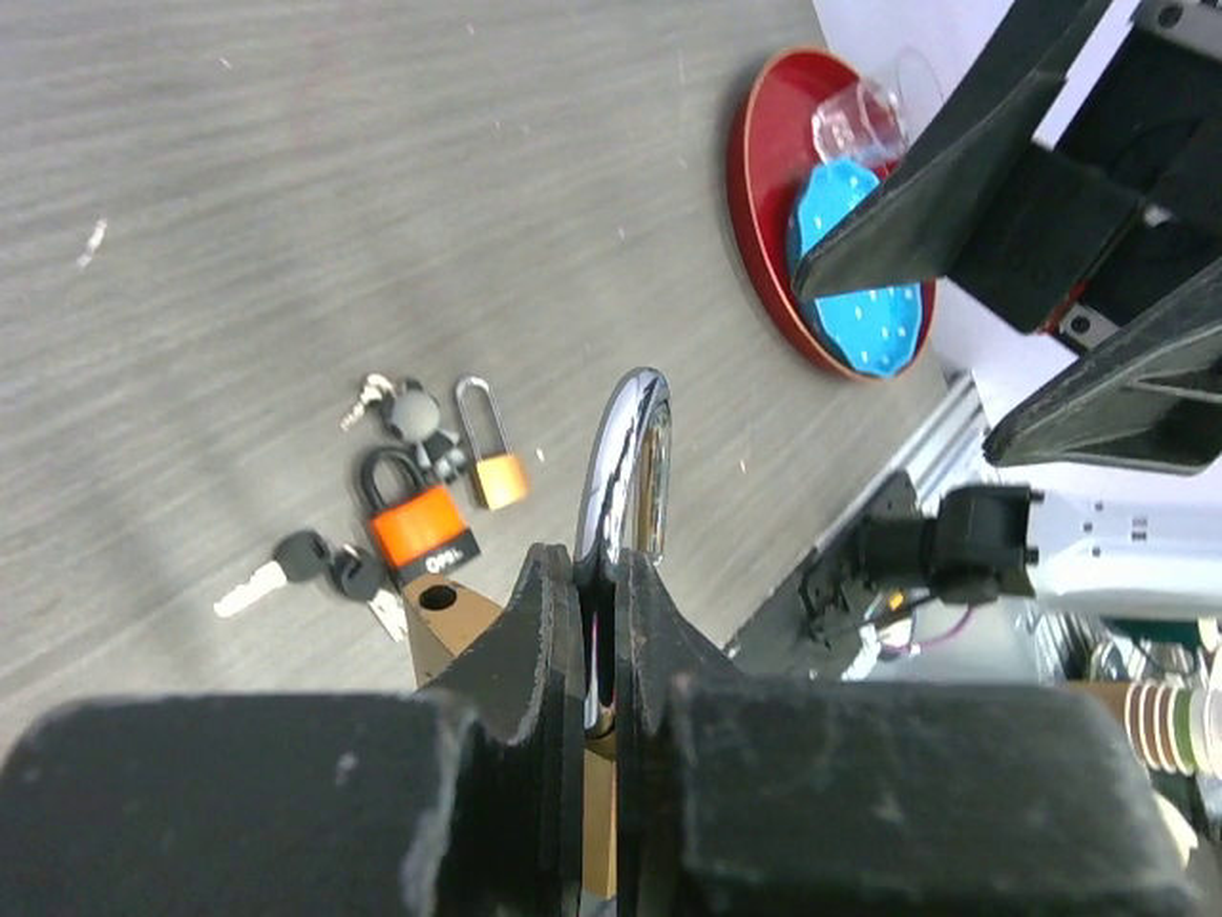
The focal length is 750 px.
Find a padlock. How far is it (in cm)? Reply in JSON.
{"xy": [499, 476], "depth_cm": 41.7}
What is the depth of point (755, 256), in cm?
58.4
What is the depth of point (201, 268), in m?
0.339
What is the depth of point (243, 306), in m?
0.349
